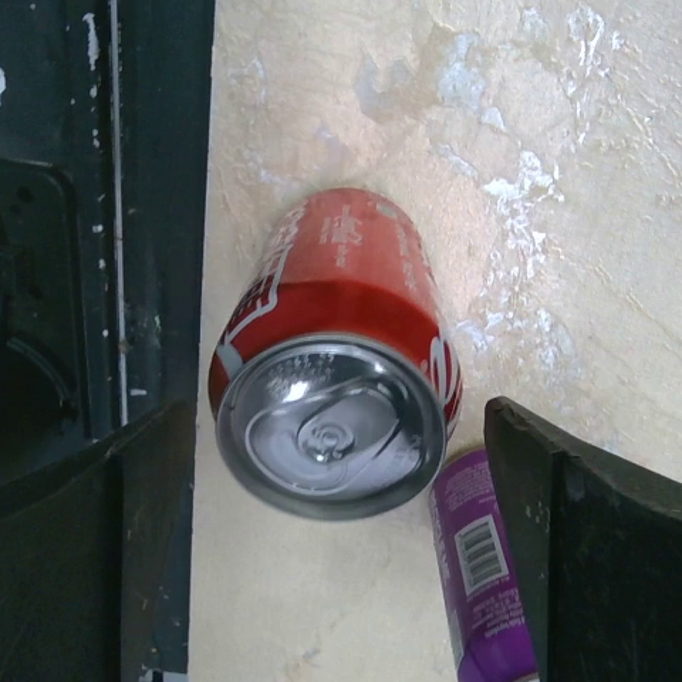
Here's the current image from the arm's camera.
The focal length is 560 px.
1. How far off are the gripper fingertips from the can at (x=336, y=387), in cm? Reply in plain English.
Something like 2.8 centimetres.
